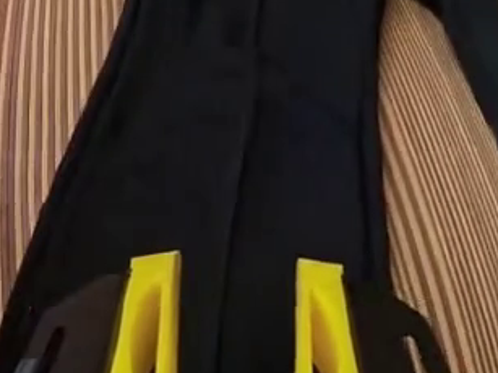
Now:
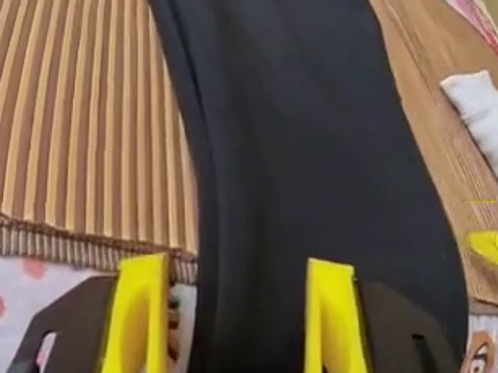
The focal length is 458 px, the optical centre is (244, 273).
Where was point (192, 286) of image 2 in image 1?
out of view
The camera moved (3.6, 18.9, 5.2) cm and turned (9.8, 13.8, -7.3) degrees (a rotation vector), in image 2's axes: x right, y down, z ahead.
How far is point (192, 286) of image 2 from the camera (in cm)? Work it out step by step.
Match in image 1: out of view, so can't triangulate
Depth ≈ 20.6 cm
